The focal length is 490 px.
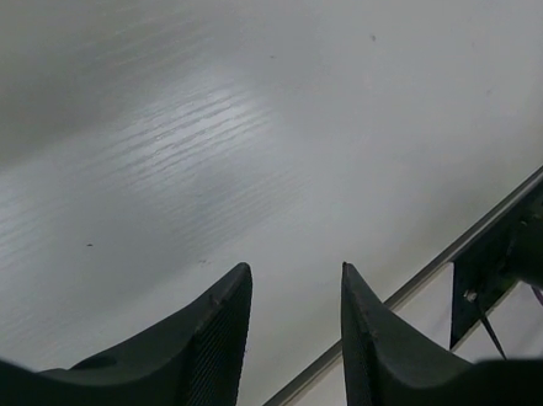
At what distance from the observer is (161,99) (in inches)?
7.78

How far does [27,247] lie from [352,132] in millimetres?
172

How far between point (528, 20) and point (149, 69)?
30.0 centimetres

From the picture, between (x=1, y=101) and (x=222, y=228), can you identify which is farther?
(x=222, y=228)

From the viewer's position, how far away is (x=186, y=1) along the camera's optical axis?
19.0cm

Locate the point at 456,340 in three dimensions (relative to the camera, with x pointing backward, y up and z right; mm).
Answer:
(-455, -134, 181)

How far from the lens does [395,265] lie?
350 mm

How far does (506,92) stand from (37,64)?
13.02 inches

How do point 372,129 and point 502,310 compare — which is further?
point 502,310

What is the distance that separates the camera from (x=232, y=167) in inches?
9.06

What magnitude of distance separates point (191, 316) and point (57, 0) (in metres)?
0.122

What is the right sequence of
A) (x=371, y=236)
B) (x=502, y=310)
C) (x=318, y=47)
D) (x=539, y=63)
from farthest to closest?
(x=502, y=310)
(x=539, y=63)
(x=371, y=236)
(x=318, y=47)

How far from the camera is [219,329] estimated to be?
0.322ft

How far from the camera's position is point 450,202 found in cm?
36.8

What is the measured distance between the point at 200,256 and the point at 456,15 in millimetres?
214

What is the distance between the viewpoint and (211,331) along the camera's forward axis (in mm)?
93

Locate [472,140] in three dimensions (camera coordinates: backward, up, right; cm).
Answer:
(-35.7, 4.7, 15.3)

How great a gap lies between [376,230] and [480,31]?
15.2 cm

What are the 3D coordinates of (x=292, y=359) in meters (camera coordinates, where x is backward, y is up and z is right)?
(-0.311, -0.102, 0.014)

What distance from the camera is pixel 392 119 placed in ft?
0.952

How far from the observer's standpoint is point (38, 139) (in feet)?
0.575

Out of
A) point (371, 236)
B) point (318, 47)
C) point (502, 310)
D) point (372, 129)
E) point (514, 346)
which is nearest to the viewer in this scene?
point (318, 47)

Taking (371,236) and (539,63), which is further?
(539,63)
